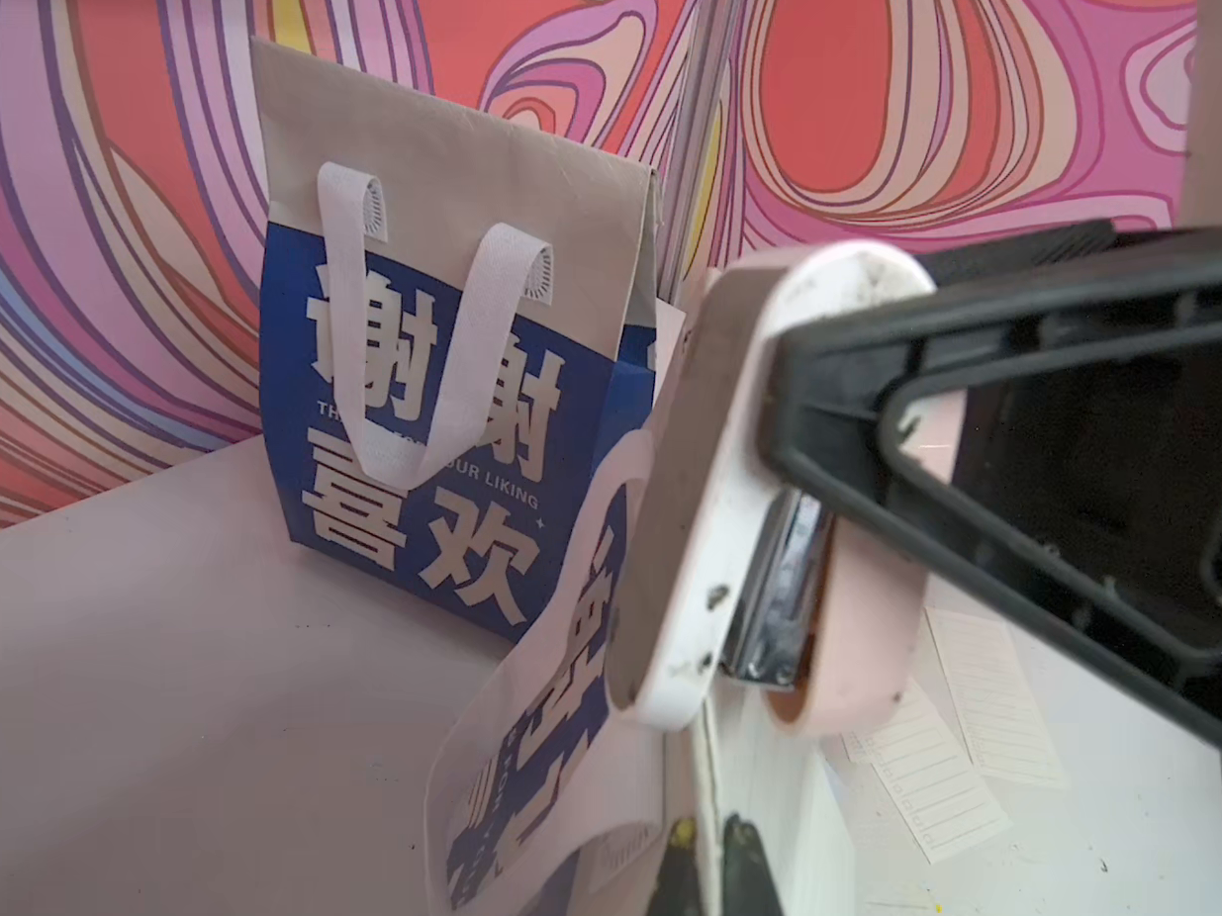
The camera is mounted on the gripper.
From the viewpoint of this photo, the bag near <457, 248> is 12.1 inches away.
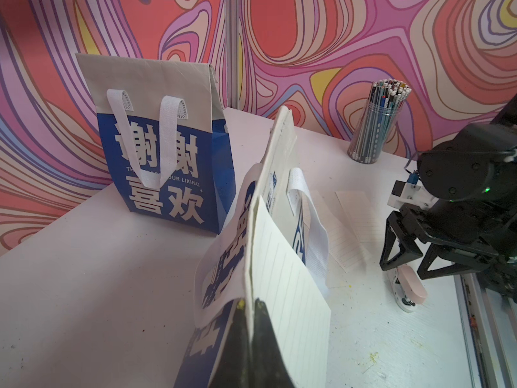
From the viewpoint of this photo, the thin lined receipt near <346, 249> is 16.2 inches away.
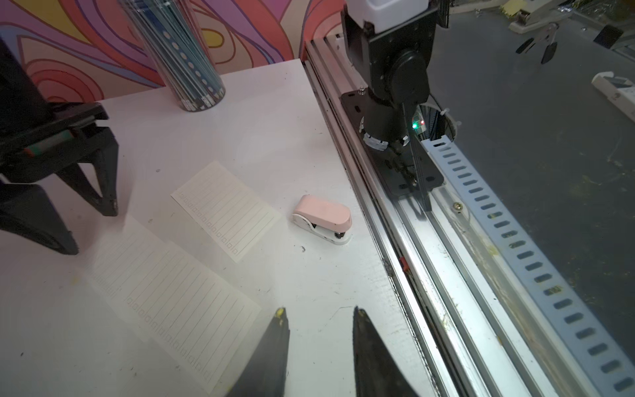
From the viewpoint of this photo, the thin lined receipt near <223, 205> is 10.9 inches away.
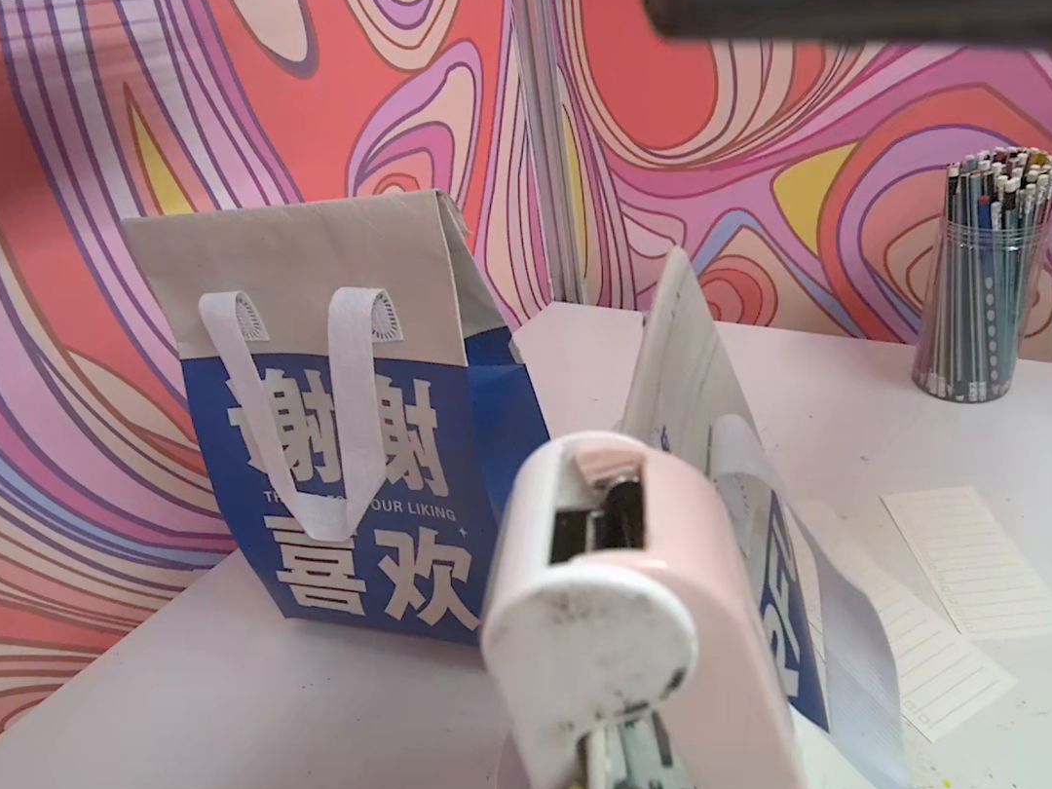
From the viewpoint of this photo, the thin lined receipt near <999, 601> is 16.7 inches away.
